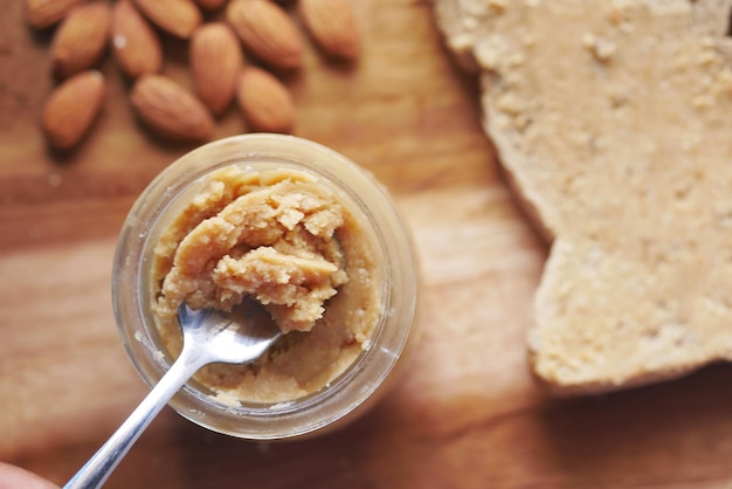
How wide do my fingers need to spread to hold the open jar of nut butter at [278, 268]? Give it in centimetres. 6.6 centimetres, roughly.
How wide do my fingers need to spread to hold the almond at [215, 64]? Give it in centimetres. 1.3 centimetres, roughly.
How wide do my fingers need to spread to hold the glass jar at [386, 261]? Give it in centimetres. 6.6 centimetres, roughly.
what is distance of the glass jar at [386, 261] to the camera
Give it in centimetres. I'd say 27.2 centimetres.
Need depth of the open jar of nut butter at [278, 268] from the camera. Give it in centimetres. It's about 25.3 centimetres away.
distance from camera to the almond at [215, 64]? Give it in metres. It's about 0.312 metres away.
